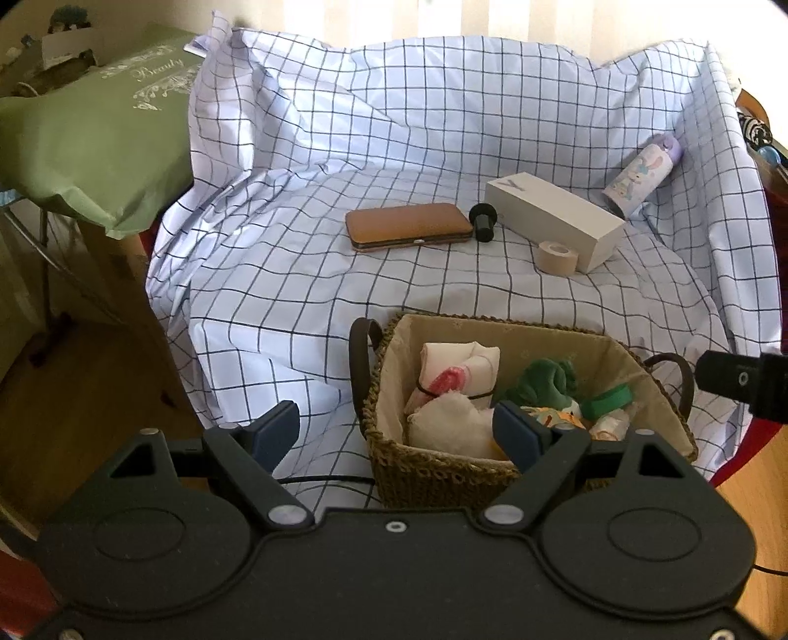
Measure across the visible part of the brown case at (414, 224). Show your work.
Physical size ~ 15.3 cm
Endpoints: (346, 230), (468, 220)
Size in pixels = sqrt((468 - 346)**2 + (230 - 220)**2) = 122 px
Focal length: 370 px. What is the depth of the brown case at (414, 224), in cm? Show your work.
Distance = focal length * physical size / size in pixels = 370 * 15.3 / 122 = 46.4 cm
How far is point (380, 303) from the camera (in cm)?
34.7
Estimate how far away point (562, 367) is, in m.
0.306
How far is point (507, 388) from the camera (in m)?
0.320
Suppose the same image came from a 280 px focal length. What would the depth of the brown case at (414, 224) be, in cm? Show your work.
Distance = focal length * physical size / size in pixels = 280 * 15.3 / 122 = 35.1 cm
